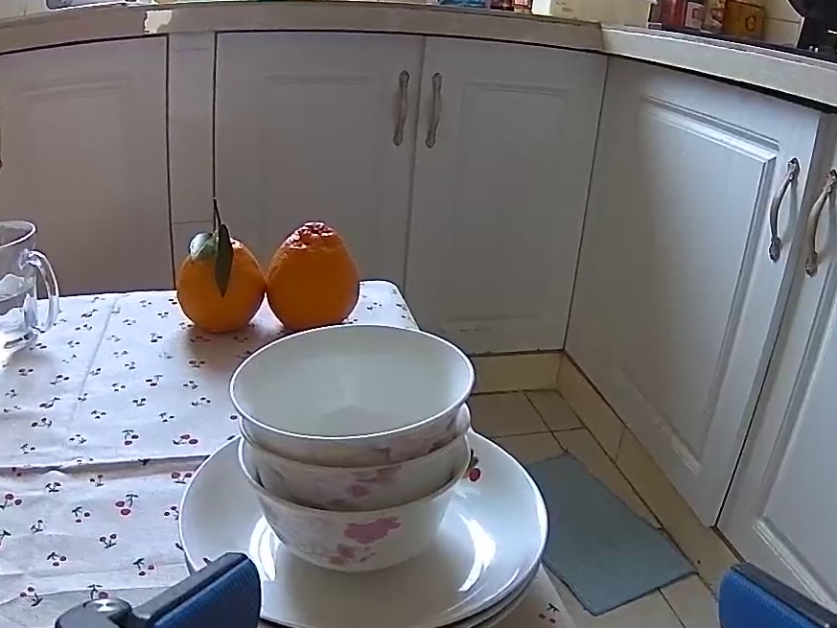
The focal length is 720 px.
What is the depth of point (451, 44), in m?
1.194
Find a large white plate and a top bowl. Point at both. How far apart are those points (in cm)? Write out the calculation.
Large white plate: at (493, 536), depth ≈ 35.9 cm
Top bowl: at (354, 393), depth ≈ 34.1 cm
Gap in the image plane ≈ 9.9 cm
Depth gap = 35.9 − 34.1 = 1.8 cm
Straight-line distance = √(gap in the image plane² + depth gap²) = √(9.9² + 1.8²) = 10.1 cm
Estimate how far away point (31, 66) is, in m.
0.955
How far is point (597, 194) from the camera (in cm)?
139.6
